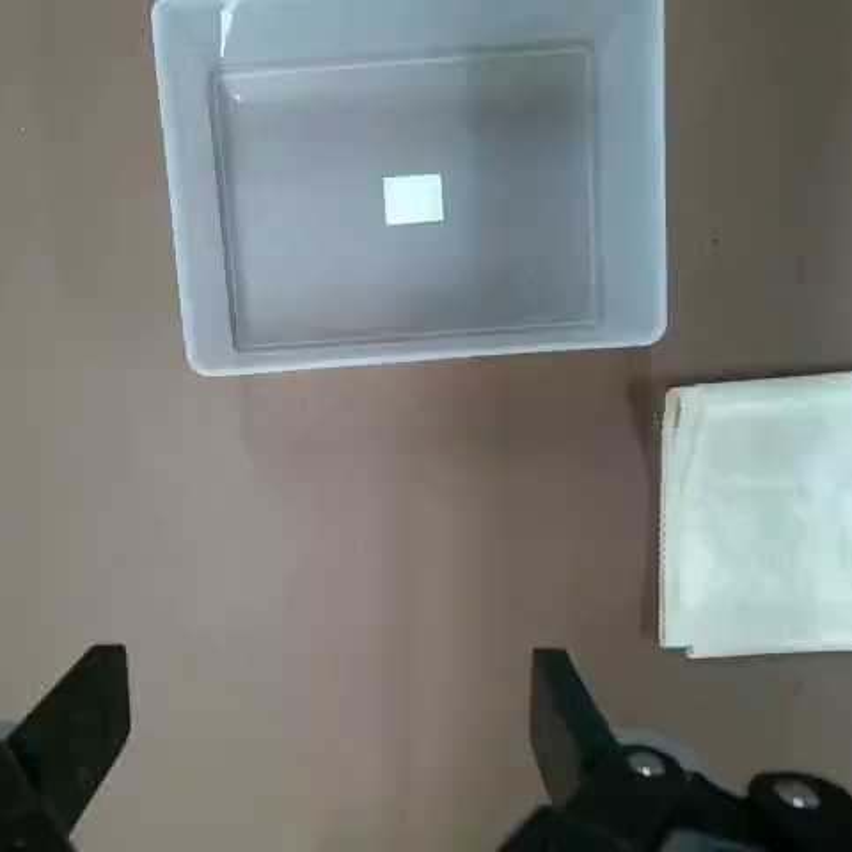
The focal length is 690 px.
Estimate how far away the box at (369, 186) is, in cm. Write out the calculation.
Physical size ≈ 32.4 cm
Endpoints: (168, 188), (663, 184)
Size in pixels = √((663 − 168)² + (188 − 184)²) = 495 px
Distance from the camera = focal length × physical size ÷ size in pixels = 690 × 32.4 ÷ 495 = 45.2 cm
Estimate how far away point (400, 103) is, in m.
0.534
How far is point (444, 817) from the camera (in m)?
0.625
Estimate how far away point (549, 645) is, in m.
0.600
